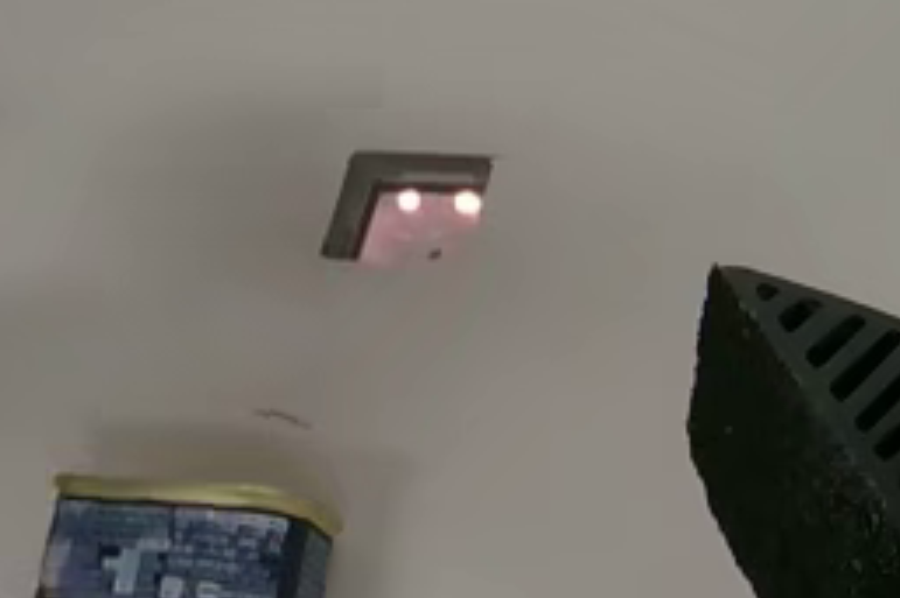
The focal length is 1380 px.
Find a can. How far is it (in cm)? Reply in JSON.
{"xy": [159, 568], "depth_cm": 44.9}
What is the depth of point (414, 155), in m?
0.557
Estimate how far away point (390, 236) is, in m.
0.543
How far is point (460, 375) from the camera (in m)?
0.503
